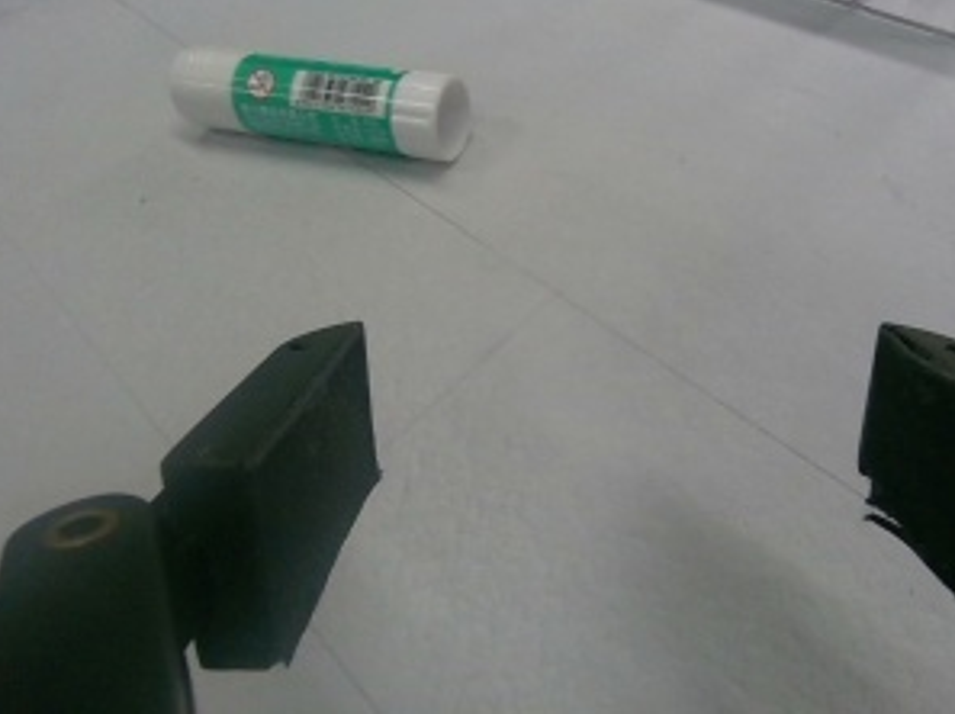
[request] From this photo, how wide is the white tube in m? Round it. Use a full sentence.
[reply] From the image, the width of the white tube is estimated at 0.02 m.
